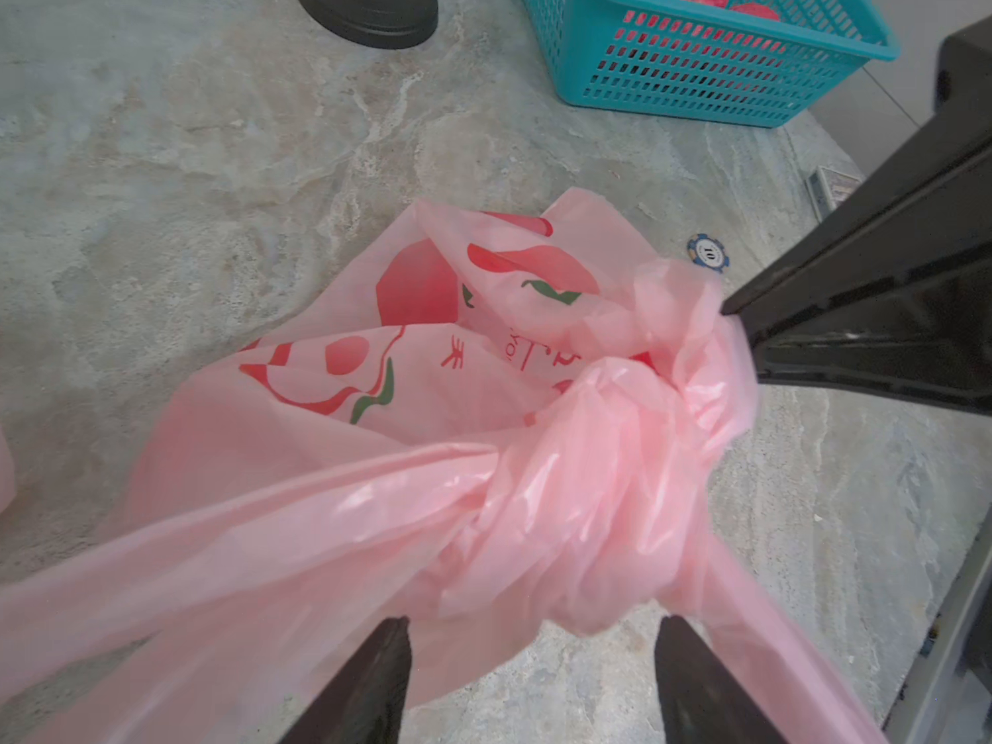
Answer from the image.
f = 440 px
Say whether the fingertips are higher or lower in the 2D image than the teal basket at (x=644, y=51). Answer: lower
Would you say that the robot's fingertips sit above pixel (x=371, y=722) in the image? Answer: yes
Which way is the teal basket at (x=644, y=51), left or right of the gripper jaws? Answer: right
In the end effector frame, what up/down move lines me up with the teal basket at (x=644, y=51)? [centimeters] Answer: up by 14.4 cm
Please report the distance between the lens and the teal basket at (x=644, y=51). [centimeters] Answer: 35.9 cm
